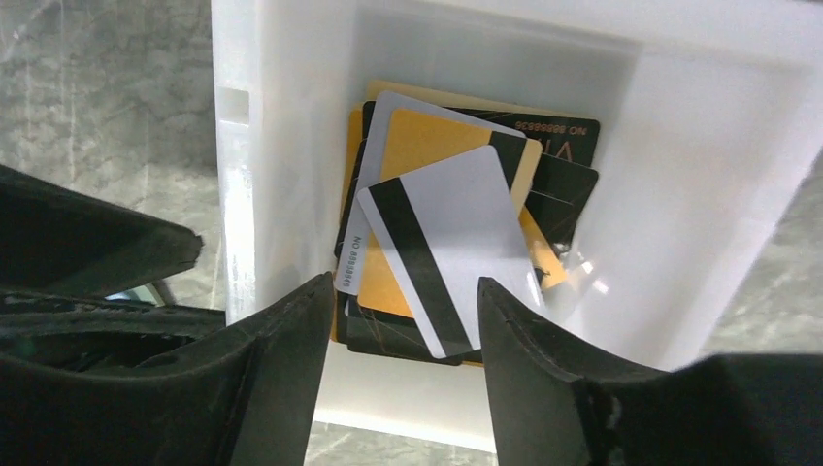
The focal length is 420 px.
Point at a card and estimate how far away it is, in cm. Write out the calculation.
Location: (427, 206)
Endpoints: (396, 278), (520, 231)
Apparent size = √((520 − 396)² + (278 − 231)²) = 133 px
Real size ≈ 5.1 cm
Depth = focal length × real size ÷ apparent size = 420 × 5.1 ÷ 133 = 16.1 cm
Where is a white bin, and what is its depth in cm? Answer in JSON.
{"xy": [690, 72], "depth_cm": 14.6}
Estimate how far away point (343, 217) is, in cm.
16.1
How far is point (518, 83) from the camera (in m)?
0.154
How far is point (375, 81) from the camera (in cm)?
15.3
